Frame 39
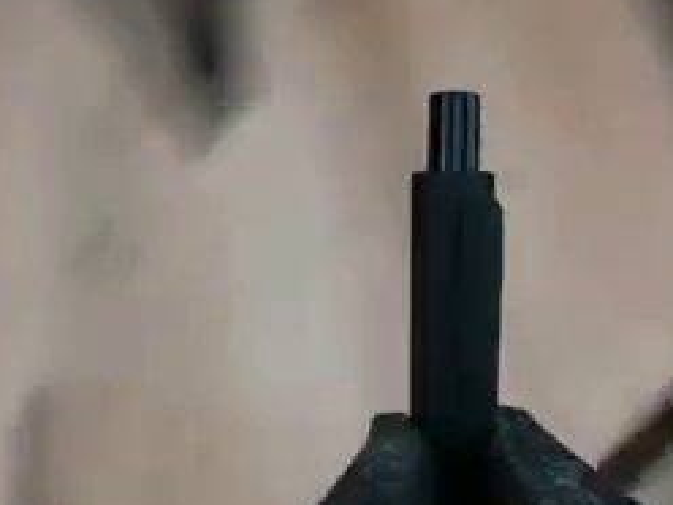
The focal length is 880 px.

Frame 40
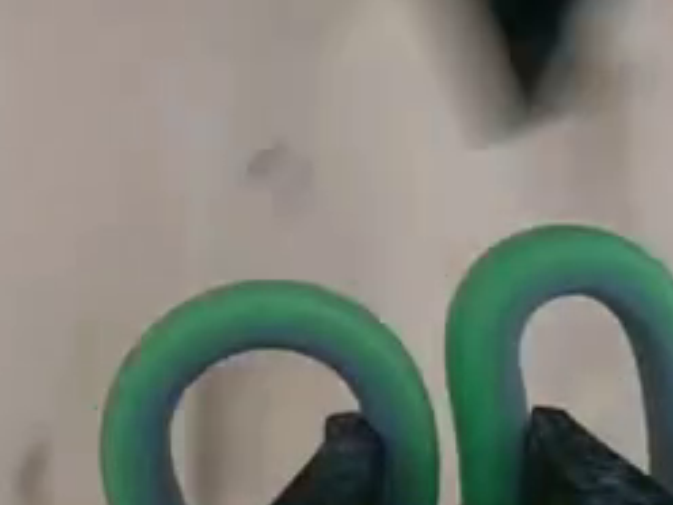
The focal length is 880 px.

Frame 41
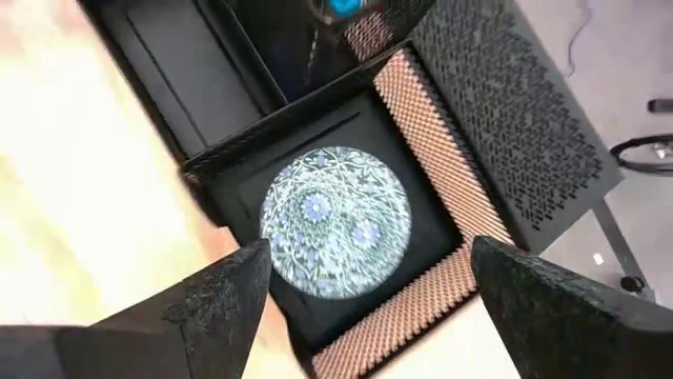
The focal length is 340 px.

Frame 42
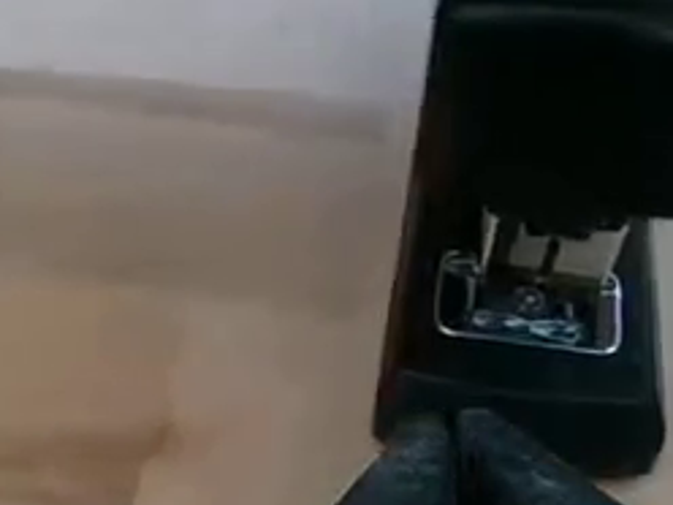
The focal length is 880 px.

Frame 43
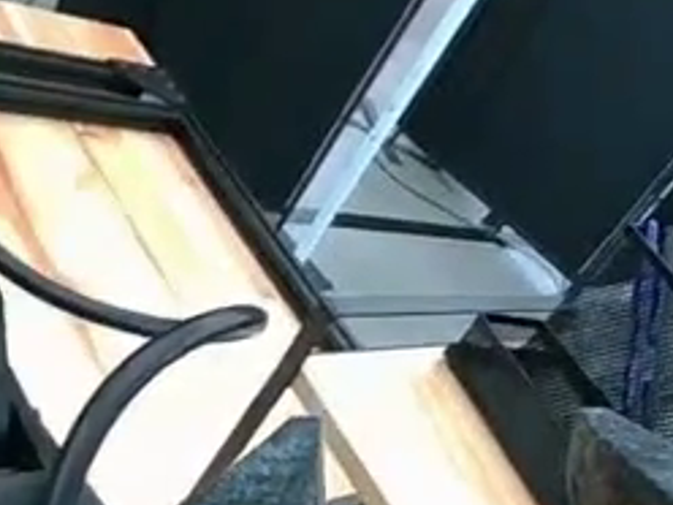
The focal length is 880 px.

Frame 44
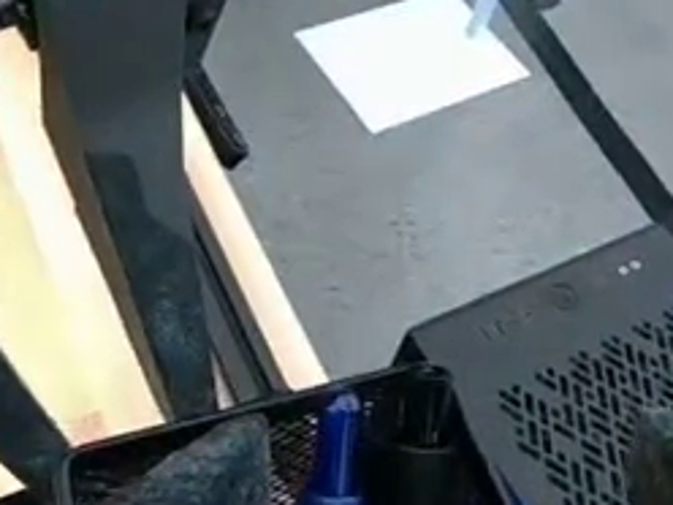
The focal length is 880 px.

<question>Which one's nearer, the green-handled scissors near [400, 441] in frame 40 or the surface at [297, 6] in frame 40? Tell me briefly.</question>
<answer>That would be the green-handled scissors near [400, 441] in frame 40.</answer>
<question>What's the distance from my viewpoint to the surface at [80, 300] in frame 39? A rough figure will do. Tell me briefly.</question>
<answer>I'd estimate 37cm.</answer>
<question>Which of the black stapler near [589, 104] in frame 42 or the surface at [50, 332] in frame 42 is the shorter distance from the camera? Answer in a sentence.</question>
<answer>The black stapler near [589, 104] in frame 42 is closer to the camera.</answer>
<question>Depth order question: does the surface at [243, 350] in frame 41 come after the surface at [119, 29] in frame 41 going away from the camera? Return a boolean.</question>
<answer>False</answer>
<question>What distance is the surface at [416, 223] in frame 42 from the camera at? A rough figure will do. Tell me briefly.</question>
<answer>13cm, roughly.</answer>
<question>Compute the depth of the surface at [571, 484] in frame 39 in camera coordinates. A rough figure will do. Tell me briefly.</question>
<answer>8cm.</answer>
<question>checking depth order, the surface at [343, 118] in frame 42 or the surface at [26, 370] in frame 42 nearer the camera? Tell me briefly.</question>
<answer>The closer one is the surface at [26, 370] in frame 42.</answer>
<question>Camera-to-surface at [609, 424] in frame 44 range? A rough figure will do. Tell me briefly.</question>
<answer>Close to 57cm.</answer>
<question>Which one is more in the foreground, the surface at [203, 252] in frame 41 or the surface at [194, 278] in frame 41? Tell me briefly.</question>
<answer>The surface at [194, 278] in frame 41, I think.</answer>
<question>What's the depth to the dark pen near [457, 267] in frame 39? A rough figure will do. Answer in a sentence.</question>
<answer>The camera is 10cm from the dark pen near [457, 267] in frame 39.</answer>
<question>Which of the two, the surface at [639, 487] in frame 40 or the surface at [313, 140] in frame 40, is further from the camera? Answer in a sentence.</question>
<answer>The surface at [313, 140] in frame 40 is the more distant one.</answer>
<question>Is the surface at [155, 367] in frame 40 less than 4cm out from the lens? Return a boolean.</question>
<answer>False</answer>
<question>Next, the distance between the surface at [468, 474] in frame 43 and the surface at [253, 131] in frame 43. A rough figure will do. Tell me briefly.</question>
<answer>Close to 168cm.</answer>
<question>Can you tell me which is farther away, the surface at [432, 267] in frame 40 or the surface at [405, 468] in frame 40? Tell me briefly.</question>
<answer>Looks like the surface at [432, 267] in frame 40.</answer>
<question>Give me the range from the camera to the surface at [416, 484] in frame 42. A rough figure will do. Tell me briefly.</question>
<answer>Maybe 8cm.</answer>
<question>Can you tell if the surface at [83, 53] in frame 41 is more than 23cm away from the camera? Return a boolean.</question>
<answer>True</answer>
